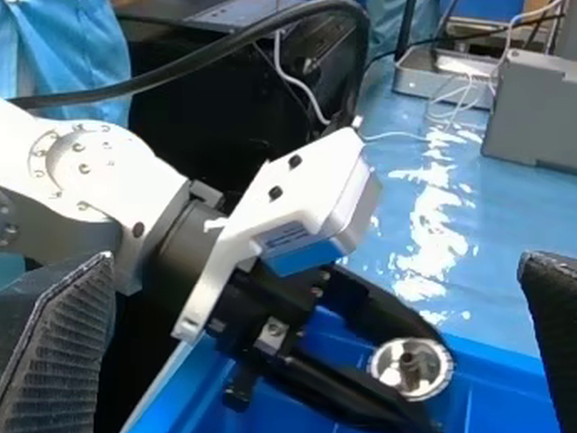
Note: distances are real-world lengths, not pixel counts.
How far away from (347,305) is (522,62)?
1.636ft

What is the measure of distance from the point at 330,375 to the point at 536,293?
0.181 m

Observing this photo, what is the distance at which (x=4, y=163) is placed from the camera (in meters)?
0.246

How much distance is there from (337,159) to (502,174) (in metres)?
0.518

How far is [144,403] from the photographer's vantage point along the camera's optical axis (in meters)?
0.323

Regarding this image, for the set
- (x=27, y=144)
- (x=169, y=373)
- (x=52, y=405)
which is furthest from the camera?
(x=169, y=373)

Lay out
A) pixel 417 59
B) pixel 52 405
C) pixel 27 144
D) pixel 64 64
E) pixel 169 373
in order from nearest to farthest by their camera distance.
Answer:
pixel 52 405 < pixel 27 144 < pixel 169 373 < pixel 64 64 < pixel 417 59

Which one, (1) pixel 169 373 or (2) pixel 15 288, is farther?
(1) pixel 169 373

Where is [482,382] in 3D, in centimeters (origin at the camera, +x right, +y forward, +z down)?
(9.1, 31.5, 7.8)

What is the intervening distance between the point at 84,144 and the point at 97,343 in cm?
18.7

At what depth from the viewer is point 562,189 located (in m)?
0.699

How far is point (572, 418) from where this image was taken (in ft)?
0.298

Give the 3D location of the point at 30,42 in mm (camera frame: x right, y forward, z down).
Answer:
(-168, 409, -113)

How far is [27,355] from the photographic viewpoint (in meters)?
0.069

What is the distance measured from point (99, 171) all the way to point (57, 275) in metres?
0.182

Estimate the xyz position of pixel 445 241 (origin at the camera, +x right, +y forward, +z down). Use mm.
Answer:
(130, 556, 21)

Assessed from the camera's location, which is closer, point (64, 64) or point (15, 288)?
point (15, 288)

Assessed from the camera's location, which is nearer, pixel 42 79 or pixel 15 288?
pixel 15 288

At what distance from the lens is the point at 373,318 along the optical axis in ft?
1.027

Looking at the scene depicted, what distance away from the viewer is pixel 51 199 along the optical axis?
0.248 m

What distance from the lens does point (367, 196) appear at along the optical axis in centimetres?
24.5

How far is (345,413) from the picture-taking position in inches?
10.93

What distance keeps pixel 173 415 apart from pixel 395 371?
101mm
